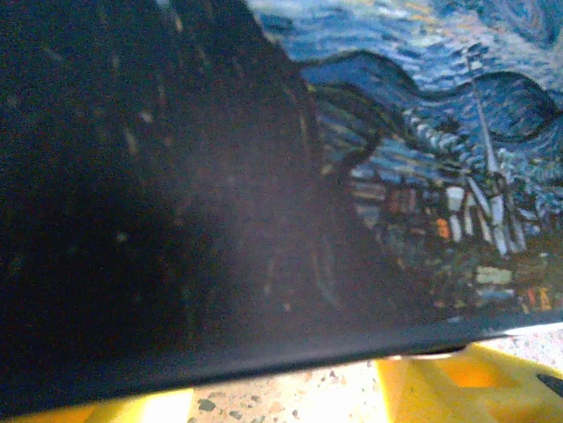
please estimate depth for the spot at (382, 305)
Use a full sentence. By my estimate, the spot at (382, 305) is 3.5 cm from the camera.
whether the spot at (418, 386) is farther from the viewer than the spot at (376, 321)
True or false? true
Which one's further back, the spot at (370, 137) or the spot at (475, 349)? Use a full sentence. Comparing the spot at (475, 349) and the spot at (370, 137), the more distant object is the spot at (475, 349).
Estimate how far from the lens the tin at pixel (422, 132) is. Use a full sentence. Relative to the camera, the tin at pixel (422, 132) sits at a depth of 4.5 cm.
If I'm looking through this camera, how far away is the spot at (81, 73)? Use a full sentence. Looking through the camera, the spot at (81, 73) is about 2.8 cm away.
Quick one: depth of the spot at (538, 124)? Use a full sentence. The range from the camera to the spot at (538, 124) is 6.1 cm.
